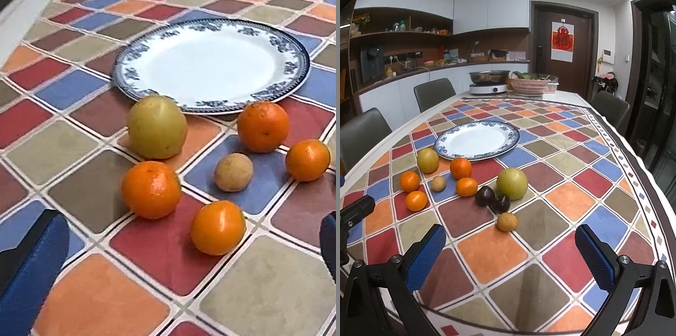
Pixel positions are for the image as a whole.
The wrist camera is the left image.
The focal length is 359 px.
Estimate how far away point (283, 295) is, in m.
0.186
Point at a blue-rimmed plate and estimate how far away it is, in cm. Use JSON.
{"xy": [134, 75], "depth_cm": 37.9}
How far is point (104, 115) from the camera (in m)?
0.340
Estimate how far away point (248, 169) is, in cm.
24.6
